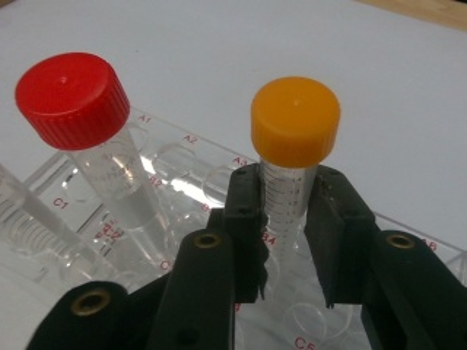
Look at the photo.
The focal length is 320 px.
Prompt: In this image, is the cap at pixel (72,102) narrower than 0.8 cm?
Response: Nope

Prompt: Estimate the distance from the camera to the orange-capped tube at pixel (295,105). Use a full sentence.
Response: From the viewpoint of this photo, the orange-capped tube at pixel (295,105) is 5.9 cm away.

